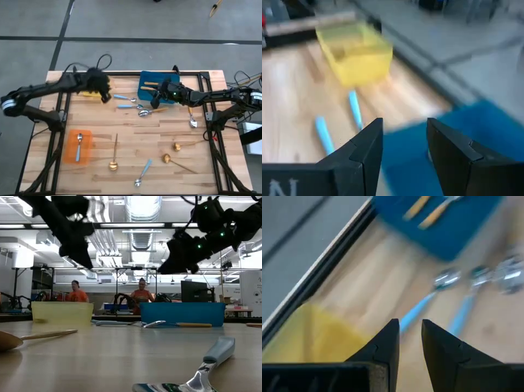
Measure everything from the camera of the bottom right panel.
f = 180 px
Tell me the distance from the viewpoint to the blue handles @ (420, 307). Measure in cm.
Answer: It's about 27.9 centimetres away.
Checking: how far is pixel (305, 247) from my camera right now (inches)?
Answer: It's roughly 55.6 inches from the lens.
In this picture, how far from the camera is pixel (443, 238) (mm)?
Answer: Roughly 329 millimetres.
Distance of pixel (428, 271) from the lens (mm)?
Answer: Depth: 309 millimetres.
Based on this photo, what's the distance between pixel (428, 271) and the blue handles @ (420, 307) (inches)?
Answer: My estimate is 2.8 inches.
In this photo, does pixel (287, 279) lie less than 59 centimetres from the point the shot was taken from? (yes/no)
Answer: no
